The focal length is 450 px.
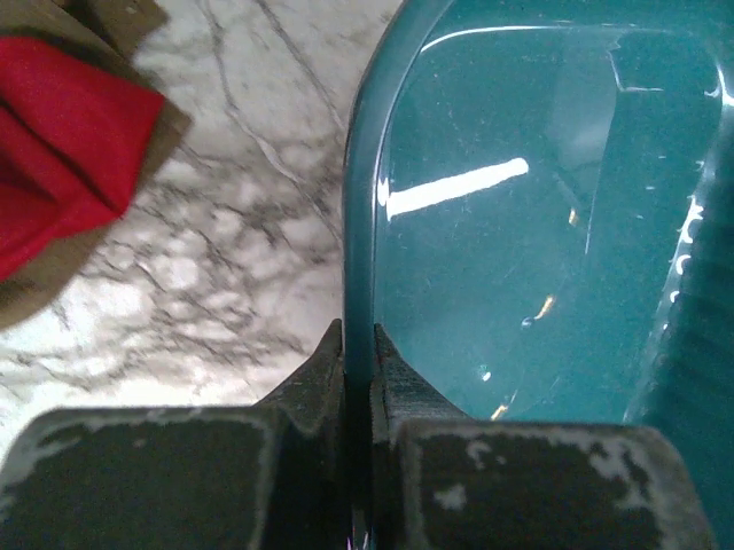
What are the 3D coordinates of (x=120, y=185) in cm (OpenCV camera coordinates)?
(-15.2, -5.7, 27.5)

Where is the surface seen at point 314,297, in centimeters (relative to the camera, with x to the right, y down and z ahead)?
(-3.4, 1.3, 29.6)

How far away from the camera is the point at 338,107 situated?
0.290m

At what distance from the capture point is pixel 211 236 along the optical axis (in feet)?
0.954

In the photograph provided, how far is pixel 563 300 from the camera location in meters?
0.207

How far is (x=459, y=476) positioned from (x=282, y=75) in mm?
299

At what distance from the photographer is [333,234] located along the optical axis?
0.964 feet

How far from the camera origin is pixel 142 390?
29.4 cm

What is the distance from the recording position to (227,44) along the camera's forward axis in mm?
285

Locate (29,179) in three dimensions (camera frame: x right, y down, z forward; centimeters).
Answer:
(-19.0, -5.5, 25.1)

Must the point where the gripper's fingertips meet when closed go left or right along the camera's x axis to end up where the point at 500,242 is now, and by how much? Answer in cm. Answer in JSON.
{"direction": "right", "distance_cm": 6.2}

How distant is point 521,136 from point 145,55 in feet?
0.802

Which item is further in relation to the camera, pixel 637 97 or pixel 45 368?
pixel 45 368

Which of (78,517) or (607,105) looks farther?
(607,105)

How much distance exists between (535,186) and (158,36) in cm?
25.2

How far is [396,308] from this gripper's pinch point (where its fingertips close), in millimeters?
42

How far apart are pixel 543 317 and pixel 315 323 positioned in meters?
0.146

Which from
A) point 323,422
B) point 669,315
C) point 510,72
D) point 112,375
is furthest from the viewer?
point 112,375

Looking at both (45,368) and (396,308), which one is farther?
(45,368)

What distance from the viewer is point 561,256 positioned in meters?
0.198

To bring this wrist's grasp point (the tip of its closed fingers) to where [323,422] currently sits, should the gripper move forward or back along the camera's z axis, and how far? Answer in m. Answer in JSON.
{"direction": "back", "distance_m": 0.078}

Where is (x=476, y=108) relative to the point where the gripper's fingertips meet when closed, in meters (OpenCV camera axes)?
(0.047, -0.080, 0.016)

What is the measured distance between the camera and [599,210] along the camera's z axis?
19.4 cm

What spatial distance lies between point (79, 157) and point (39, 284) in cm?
8.6

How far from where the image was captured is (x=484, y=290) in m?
0.194

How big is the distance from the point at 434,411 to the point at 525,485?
4.6 cm

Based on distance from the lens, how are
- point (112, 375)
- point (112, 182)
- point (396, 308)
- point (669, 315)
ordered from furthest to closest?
point (112, 375) → point (112, 182) → point (669, 315) → point (396, 308)
